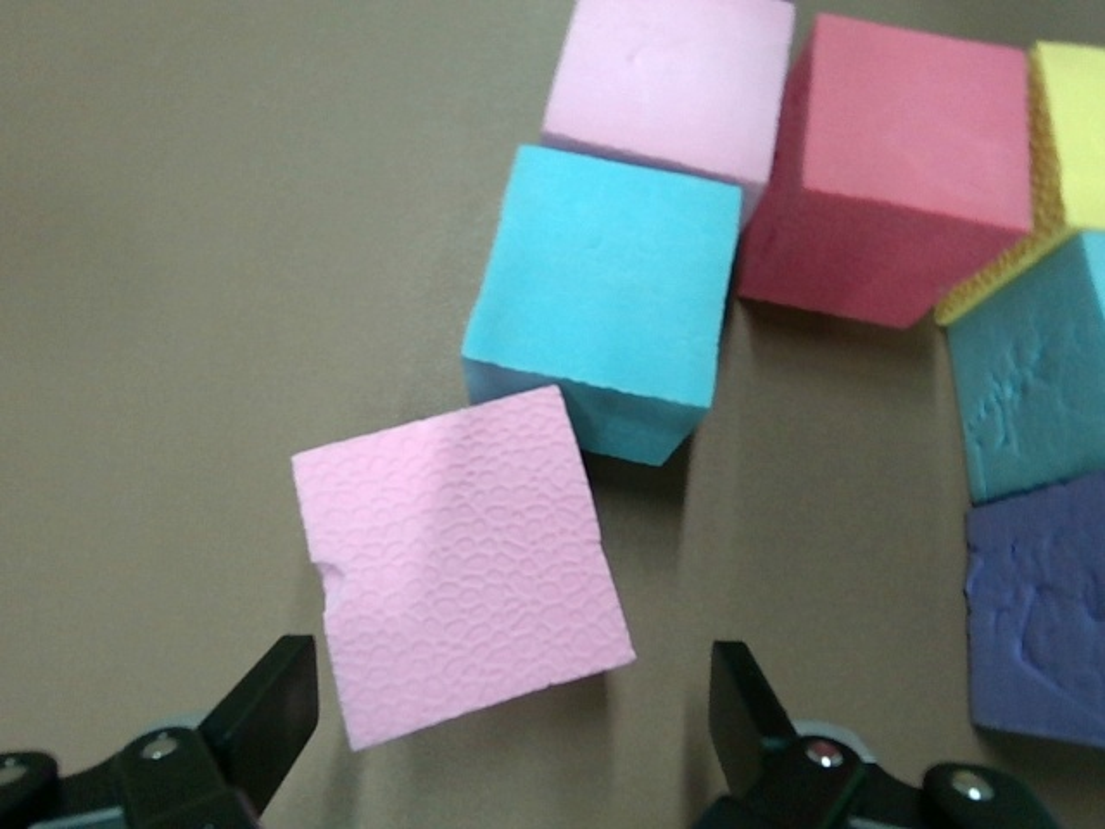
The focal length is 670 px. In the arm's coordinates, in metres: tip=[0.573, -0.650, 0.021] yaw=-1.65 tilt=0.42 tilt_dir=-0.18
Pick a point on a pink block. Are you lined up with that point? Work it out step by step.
Pink block: at (458, 556)
Spot straight below the gripper: (515, 675)
Error right in the picture ≈ -0.011 m
Error up in the picture ≈ 0.023 m
Picture right, in the arm's axes = (cos(yaw), sin(yaw)) = (cos(-1.65), sin(-1.65)) = (-0.079, -0.997)
Picture up, in the arm's axes = (-sin(yaw), cos(yaw)) = (0.997, -0.079)
Move = error right × picture right + error up × picture up = -0.011 × (-0.079, -0.997) + 0.023 × (0.997, -0.079) = (0.024, 0.009) m
Goal = tip + move = (0.573, -0.650) + (0.024, 0.009) = (0.597, -0.641) m
Length of the move = √(0.024² + 0.009²) = 0.026 m
Lined up (within 0.02 m)? 0.026 ≥ 0.02, so no
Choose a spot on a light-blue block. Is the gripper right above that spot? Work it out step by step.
Light-blue block: at (599, 303)
Spot straight below the gripper: (515, 675)
Error right in the picture ≈ 0.021 m
Error up in the picture ≈ 0.083 m
Picture right, in the arm's axes = (cos(yaw), sin(yaw)) = (cos(-1.65), sin(-1.65)) = (-0.079, -0.997)
Picture up, in the arm's axes = (-sin(yaw), cos(yaw)) = (0.997, -0.079)
Move = error right × picture right + error up × picture up = 0.021 × (-0.079, -0.997) + 0.083 × (0.997, -0.079) = (0.081, -0.027) m
Goal = tip + move = (0.573, -0.650) + (0.081, -0.027) = (0.654, -0.677) m
Length of the move = √(0.081² + (-0.027)²) = 0.085 m
Lined up (within 0.02 m)? 0.085 ≥ 0.02, so no
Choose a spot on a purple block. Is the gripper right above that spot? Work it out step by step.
Purple block: at (1038, 543)
Spot straight below the gripper: (515, 675)
Error right in the picture ≈ 0.138 m
Error up in the picture ≈ 0.029 m
Picture right, in the arm's axes = (cos(yaw), sin(yaw)) = (cos(-1.65), sin(-1.65)) = (-0.079, -0.997)
Picture up, in the arm's axes = (-sin(yaw), cos(yaw)) = (0.997, -0.079)
Move = error right × picture right + error up × picture up = 0.138 × (-0.079, -0.997) + 0.029 × (0.997, -0.079) = (0.018, -0.140) m
Goal = tip + move = (0.573, -0.650) + (0.018, -0.140) = (0.591, -0.790) m
Length of the move = √(0.018² + (-0.140)²) = 0.141 m
Lined up (within 0.02 m)? 0.141 ≥ 0.02, so no
